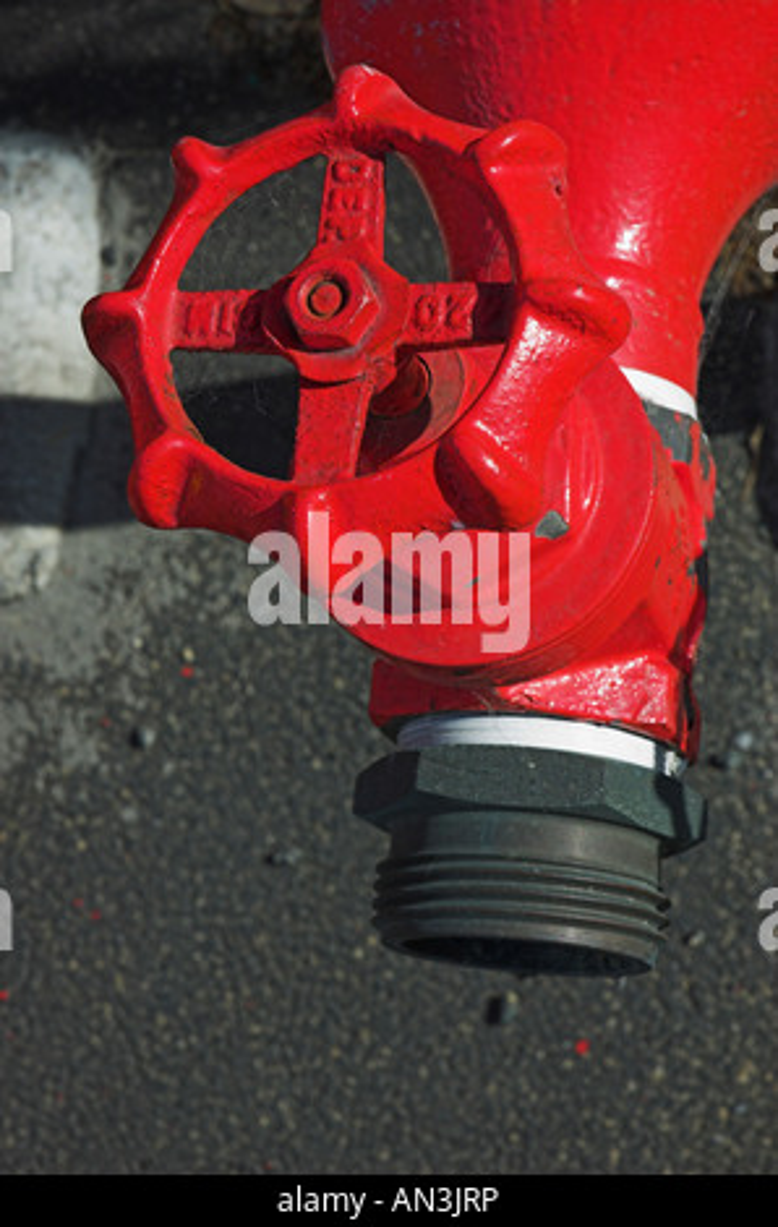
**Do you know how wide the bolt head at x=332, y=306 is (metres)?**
0.022 m

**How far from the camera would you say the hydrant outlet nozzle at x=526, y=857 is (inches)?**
22.5 in

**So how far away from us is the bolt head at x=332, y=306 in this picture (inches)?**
19.0 in

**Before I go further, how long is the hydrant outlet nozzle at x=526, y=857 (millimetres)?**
96 mm

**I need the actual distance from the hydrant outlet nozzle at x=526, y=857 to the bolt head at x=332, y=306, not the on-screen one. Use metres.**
0.175 m

